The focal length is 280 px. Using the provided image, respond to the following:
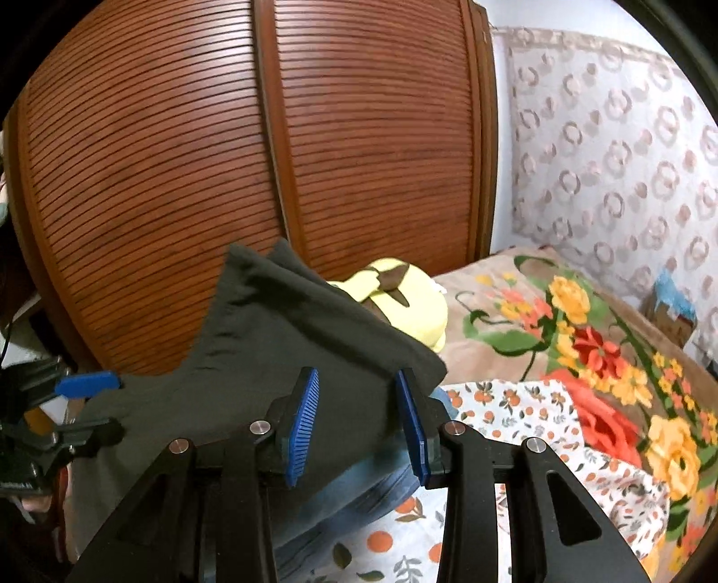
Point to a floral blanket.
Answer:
[584, 335]

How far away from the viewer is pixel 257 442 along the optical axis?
65 mm

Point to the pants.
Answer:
(278,341)

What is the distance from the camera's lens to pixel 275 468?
5.9 cm

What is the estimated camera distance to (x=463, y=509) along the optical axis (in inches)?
1.70

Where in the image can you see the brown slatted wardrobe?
(224, 180)

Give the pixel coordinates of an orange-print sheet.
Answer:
(516, 426)

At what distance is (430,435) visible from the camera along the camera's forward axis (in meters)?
0.07
